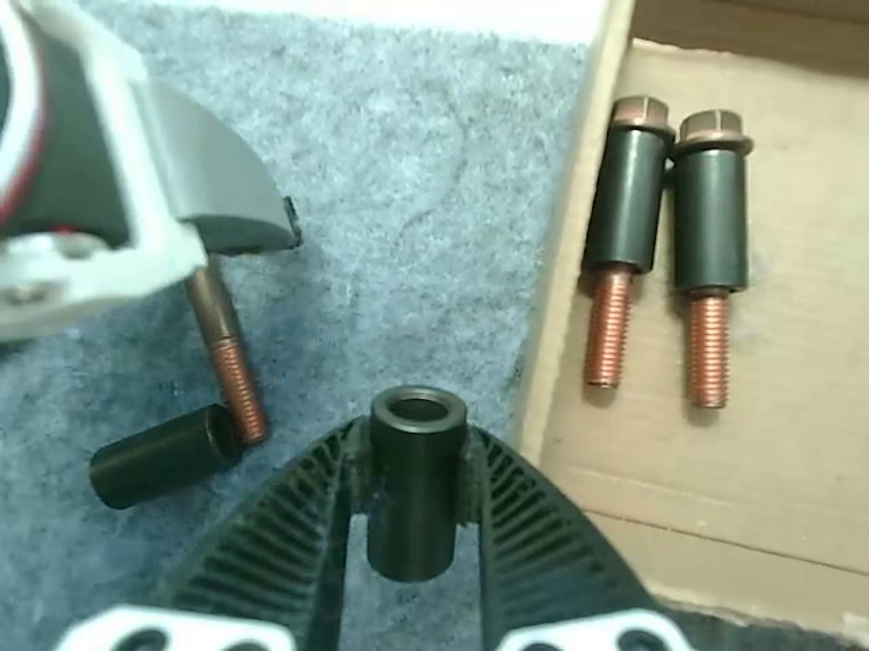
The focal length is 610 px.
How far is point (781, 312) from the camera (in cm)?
16.6
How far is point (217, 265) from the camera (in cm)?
17.5
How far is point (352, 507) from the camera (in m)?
0.113
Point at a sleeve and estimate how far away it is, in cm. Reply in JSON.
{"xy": [414, 480], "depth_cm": 11.6}
